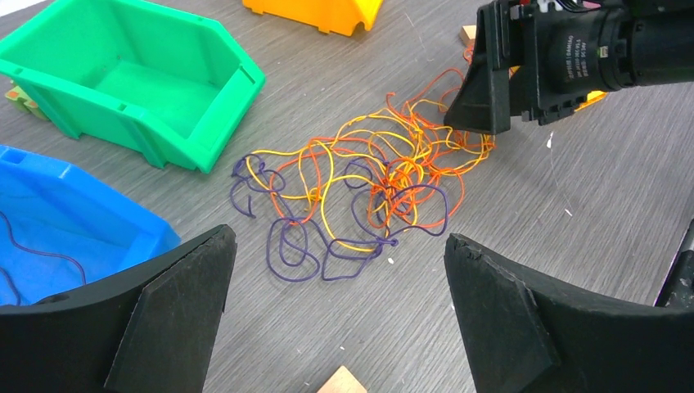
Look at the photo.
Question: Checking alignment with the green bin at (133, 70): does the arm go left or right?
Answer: left

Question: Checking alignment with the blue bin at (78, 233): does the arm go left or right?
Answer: left

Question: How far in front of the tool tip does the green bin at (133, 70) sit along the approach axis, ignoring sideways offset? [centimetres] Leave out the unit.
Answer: 26.7

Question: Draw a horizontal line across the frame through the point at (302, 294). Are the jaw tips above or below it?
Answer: above

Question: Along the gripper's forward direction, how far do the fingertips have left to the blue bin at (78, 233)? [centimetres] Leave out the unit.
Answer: 7.7

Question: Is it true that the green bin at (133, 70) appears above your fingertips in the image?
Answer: yes

